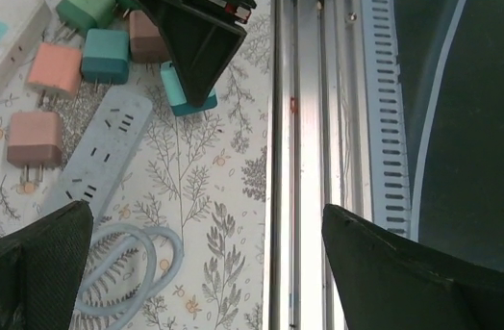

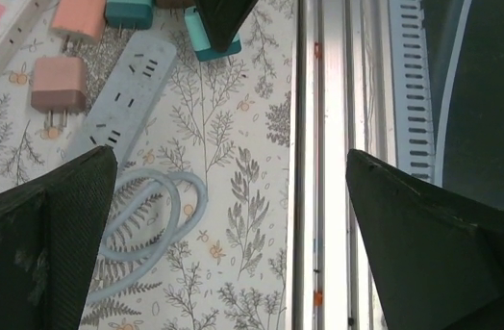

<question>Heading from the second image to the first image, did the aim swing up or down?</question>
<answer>Up.</answer>
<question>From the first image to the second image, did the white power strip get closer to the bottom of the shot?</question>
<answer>No.</answer>
